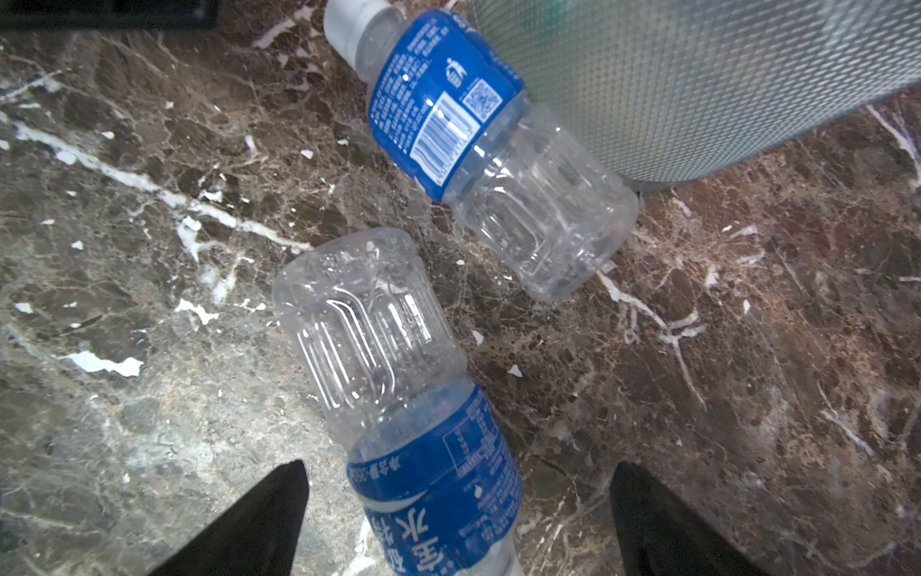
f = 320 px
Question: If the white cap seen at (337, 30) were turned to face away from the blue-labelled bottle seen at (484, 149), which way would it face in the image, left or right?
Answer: left

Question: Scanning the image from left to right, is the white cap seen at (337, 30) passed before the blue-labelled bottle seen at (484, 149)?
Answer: yes

